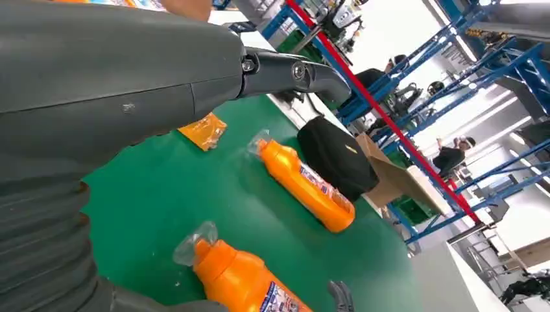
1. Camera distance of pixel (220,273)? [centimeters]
About 32.2 cm.
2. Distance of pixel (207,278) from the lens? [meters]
Pixel (207,278) sits about 0.324 m away.
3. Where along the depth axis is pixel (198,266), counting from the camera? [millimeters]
I'd estimate 332 mm.
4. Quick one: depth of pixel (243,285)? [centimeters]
It's about 32.0 cm away.
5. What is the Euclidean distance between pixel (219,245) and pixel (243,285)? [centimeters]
About 5.7 cm apart.
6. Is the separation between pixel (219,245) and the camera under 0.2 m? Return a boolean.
false
